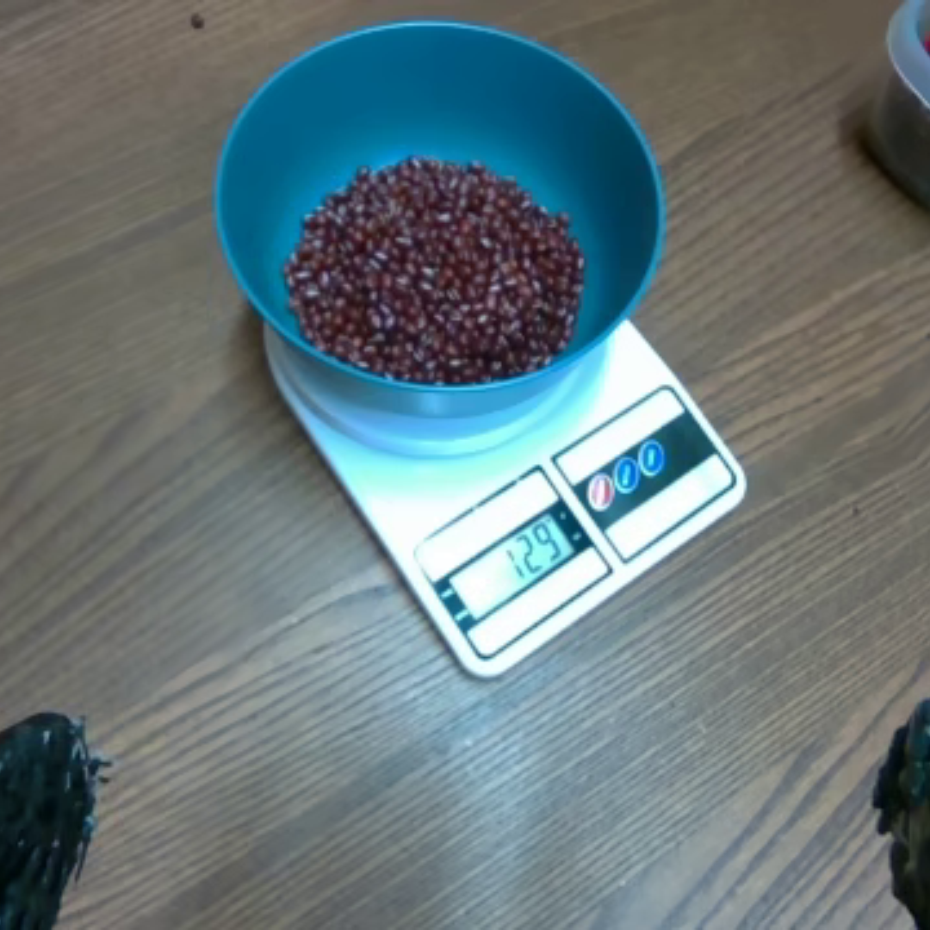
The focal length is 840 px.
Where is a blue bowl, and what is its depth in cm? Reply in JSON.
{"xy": [453, 91], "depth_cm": 36.0}
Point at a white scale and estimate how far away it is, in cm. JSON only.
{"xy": [528, 502], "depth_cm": 35.6}
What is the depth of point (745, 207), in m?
0.451
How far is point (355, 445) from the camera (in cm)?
35.4
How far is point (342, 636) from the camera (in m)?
0.348
